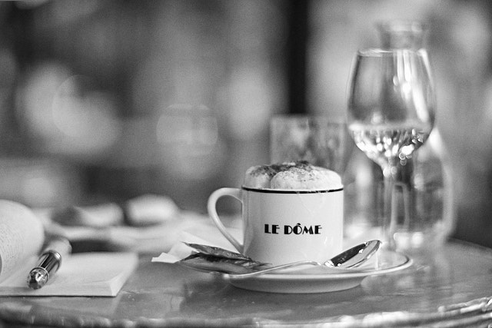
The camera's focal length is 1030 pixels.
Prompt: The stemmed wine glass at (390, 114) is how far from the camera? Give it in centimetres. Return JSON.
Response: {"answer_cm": 85.1}

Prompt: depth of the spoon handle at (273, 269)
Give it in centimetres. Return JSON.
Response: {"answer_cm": 72.8}

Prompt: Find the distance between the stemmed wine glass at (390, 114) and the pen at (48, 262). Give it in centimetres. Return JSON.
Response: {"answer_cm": 30.1}

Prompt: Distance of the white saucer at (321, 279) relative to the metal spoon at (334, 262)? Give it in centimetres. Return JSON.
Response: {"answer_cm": 4.8}

